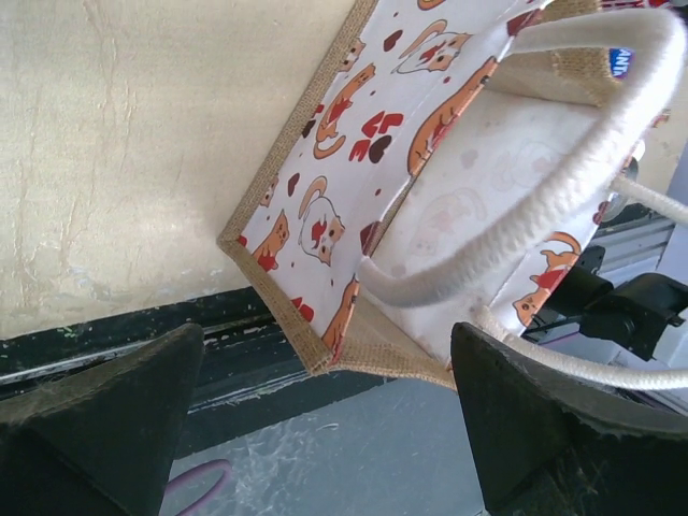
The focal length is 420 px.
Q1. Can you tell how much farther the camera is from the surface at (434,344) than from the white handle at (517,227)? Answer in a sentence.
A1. The surface at (434,344) sits 19 centimeters further back.

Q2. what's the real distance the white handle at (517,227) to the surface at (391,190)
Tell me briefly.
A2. Estimated: 9 centimeters.

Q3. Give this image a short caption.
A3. Cat-print bag with rope handles near a gripper

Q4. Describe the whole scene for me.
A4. A bag with a white fabric panel printed with orange cats and red hearts sits tilted on a worn, cream-coloured surface. It has burlap-like trim and thick white rope handles. Two dark gripper fingers reach in from the bottom, with a grey floor visible below the dark edge of the surface.

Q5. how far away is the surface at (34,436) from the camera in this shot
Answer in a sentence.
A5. The depth is 7 centimeters.

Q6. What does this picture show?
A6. It shows a cat-print bag with white rope handles at the edge of a pale surface, with two dark gripper fingers in front of it.

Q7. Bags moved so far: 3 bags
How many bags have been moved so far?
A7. So far, 3 bags have been moved.

